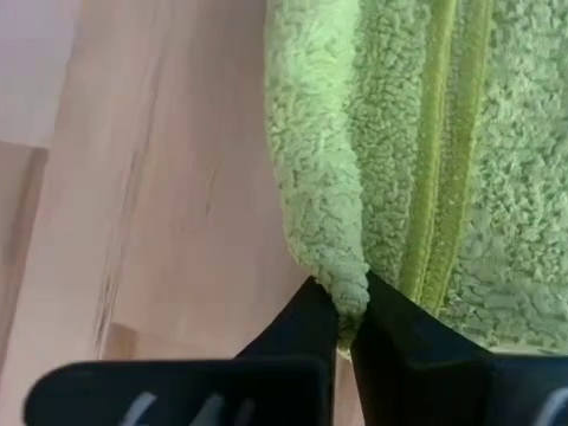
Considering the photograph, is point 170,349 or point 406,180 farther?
point 170,349

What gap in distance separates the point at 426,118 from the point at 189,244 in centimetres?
8.2

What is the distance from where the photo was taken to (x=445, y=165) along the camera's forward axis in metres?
0.103

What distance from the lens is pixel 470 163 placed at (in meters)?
0.101

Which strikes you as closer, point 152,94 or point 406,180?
point 406,180

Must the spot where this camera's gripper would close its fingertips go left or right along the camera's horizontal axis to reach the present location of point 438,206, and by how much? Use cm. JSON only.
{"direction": "right", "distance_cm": 2.5}

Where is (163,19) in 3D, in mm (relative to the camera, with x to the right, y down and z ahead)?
(-41, -67, 135)

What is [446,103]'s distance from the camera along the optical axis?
0.338 ft

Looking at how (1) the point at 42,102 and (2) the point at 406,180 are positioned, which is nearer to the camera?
(2) the point at 406,180

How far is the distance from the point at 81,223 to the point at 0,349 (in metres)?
0.059

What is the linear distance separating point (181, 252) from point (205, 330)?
0.086ft

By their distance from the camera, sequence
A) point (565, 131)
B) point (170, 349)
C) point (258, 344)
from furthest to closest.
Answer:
1. point (170, 349)
2. point (565, 131)
3. point (258, 344)

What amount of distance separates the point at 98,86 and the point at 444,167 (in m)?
0.122

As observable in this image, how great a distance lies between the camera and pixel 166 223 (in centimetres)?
13.0

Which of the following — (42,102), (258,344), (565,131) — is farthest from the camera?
(42,102)

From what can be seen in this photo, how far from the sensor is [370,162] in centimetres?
10.9

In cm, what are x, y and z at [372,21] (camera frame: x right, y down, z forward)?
(2.6, -5.6, 11.0)

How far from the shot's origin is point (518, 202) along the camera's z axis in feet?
0.317

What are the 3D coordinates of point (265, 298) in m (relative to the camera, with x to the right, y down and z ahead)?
(-0.005, 0.026, 0.117)

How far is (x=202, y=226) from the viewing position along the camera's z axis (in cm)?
12.5

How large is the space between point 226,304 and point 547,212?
94 mm

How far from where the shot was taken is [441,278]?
0.102m

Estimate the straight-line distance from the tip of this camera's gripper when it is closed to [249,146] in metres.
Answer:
0.051

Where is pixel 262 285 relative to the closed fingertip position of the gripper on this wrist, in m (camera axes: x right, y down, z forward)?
(-0.024, 0.003, 0.010)

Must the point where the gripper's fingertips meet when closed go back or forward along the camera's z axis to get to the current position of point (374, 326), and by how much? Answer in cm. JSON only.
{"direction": "back", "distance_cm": 3.8}

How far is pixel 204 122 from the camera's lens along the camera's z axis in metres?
0.128

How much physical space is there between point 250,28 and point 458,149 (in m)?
0.075
